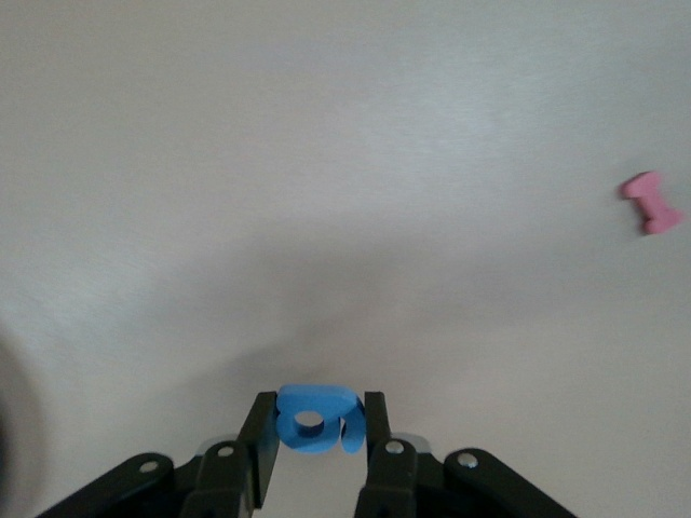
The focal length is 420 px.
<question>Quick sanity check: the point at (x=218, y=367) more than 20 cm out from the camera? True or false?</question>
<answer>True</answer>
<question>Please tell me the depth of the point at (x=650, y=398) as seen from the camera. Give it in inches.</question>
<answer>About 9.6 in</answer>
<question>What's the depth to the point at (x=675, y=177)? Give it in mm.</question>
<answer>About 225 mm</answer>
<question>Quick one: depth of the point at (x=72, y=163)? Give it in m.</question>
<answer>About 0.238 m</answer>
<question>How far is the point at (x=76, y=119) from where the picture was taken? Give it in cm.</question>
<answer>About 23.4 cm</answer>
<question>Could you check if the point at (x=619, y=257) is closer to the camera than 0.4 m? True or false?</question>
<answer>True</answer>
